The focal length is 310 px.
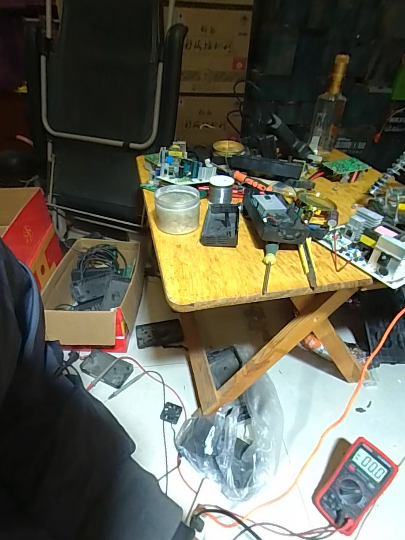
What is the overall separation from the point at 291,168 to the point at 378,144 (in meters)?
1.163

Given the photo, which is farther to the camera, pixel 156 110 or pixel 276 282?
pixel 156 110

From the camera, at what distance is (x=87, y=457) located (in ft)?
0.908

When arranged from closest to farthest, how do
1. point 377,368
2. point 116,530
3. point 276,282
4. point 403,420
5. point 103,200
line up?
1. point 116,530
2. point 276,282
3. point 403,420
4. point 377,368
5. point 103,200

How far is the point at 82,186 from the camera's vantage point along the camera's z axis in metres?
1.222

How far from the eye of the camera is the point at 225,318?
3.939 ft

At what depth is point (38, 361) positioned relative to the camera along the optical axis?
0.280m

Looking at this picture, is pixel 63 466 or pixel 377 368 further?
pixel 377 368

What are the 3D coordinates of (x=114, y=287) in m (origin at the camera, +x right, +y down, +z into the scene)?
(-0.301, 0.061, 1.059)

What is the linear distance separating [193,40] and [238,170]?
0.703m

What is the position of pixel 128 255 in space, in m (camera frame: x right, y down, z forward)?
(-0.281, -0.055, 1.183)

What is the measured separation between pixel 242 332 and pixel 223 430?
486 mm

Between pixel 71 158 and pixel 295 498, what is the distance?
4.181ft

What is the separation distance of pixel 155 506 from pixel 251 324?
0.933 m

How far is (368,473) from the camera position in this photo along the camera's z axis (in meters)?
0.663

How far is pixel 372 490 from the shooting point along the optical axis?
64.9 centimetres

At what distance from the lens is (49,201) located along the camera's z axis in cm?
126.4

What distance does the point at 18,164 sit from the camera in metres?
1.372

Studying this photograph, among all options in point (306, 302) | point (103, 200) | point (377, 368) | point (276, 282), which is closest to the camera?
point (276, 282)

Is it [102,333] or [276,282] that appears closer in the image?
[276,282]

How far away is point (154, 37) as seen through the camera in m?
0.913

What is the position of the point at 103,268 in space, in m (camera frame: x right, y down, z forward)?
(-0.359, -0.004, 1.126)

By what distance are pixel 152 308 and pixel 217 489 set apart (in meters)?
0.659
